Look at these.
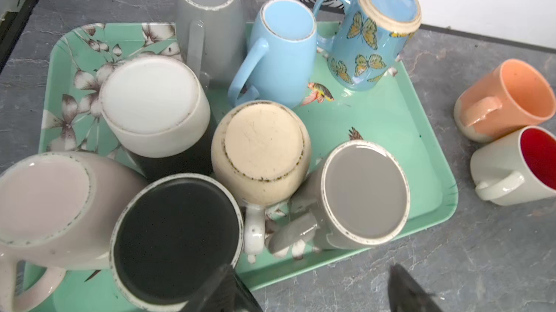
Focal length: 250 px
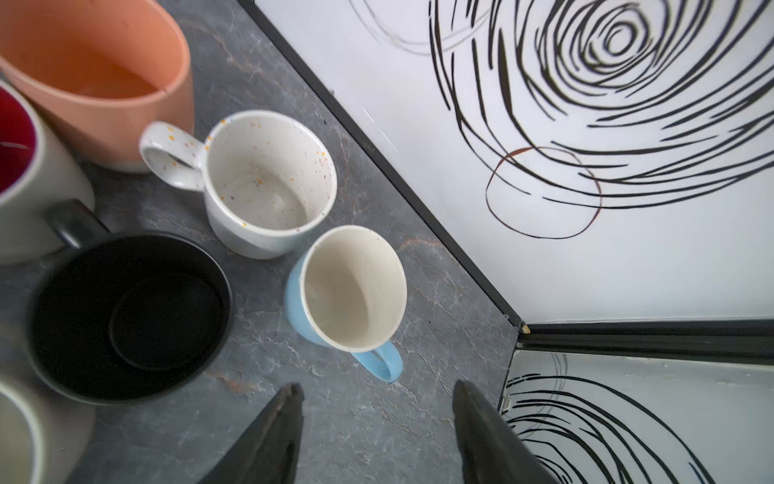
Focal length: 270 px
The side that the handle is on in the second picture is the left.
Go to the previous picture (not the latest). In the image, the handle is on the left.
